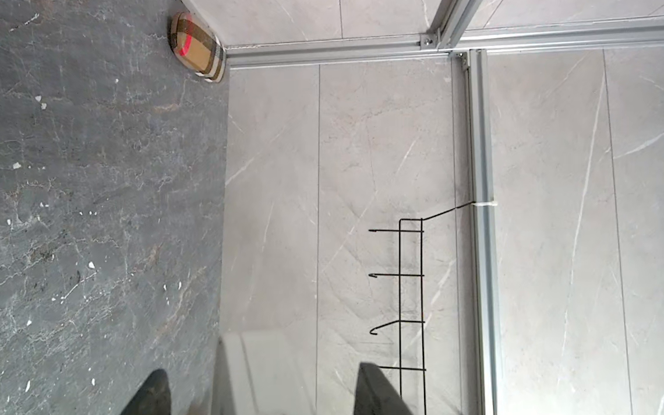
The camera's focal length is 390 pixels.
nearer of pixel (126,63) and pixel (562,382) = Pixel (126,63).
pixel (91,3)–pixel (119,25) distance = 1.8 inches.
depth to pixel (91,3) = 12.7 inches.
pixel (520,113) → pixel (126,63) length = 26.9 inches.
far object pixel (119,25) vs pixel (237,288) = Pixel (237,288).
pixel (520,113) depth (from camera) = 30.5 inches.
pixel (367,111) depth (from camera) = 31.3 inches.
